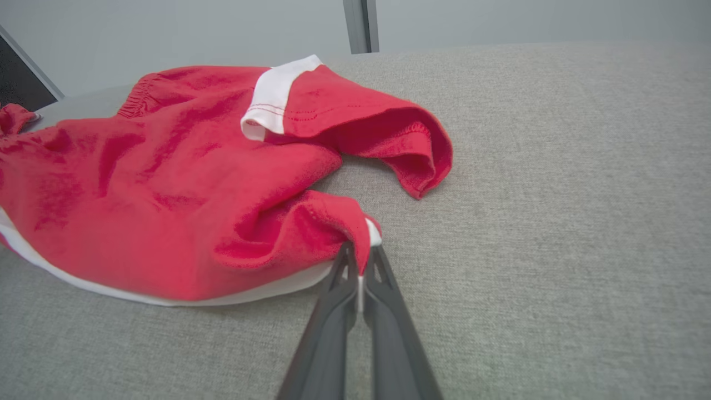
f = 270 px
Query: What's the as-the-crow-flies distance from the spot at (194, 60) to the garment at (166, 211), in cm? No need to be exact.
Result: ~74 cm
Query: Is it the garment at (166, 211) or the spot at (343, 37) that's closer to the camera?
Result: The garment at (166, 211)
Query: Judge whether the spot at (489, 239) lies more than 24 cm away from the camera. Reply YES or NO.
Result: NO
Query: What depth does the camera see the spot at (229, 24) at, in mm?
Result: ~616 mm
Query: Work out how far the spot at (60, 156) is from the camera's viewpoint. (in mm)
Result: ~184 mm
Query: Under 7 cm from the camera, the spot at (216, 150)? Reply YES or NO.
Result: NO
